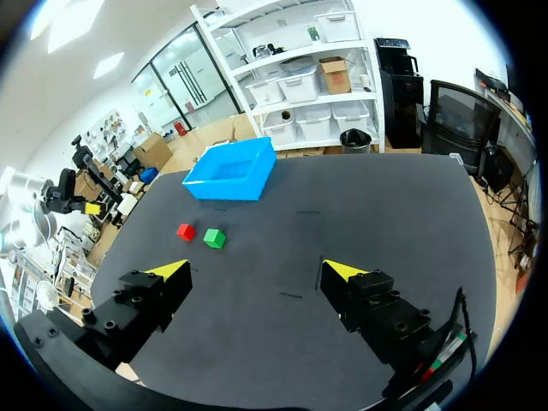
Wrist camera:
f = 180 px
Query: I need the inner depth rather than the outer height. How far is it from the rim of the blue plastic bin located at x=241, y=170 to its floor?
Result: 68 millimetres
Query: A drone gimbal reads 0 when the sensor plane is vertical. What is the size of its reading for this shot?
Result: 45°
